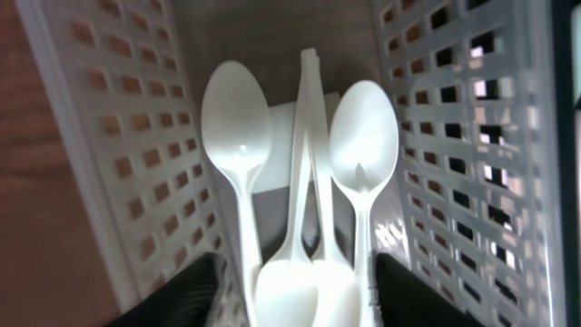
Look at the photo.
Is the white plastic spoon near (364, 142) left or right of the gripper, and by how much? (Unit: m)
Right by 0.036 m.
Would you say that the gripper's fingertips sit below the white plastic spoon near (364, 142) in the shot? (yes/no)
Yes.
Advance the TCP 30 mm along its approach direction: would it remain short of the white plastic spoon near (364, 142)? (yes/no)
Yes.
